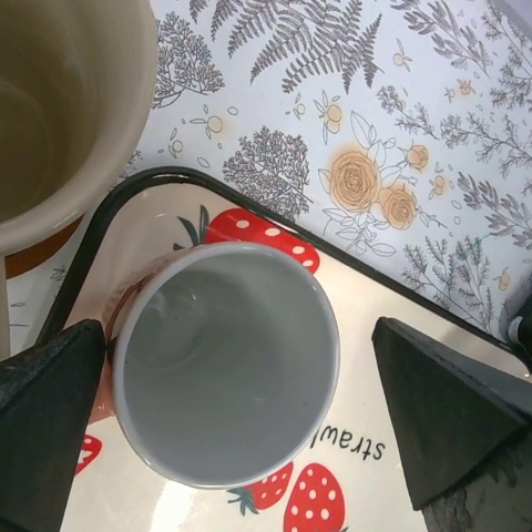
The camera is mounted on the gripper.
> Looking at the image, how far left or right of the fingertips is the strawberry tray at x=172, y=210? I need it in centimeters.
Seen from the wrist camera, the strawberry tray at x=172, y=210 is offset from the fingertips by 3.5cm left.
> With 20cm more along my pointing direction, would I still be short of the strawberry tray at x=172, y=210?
nope
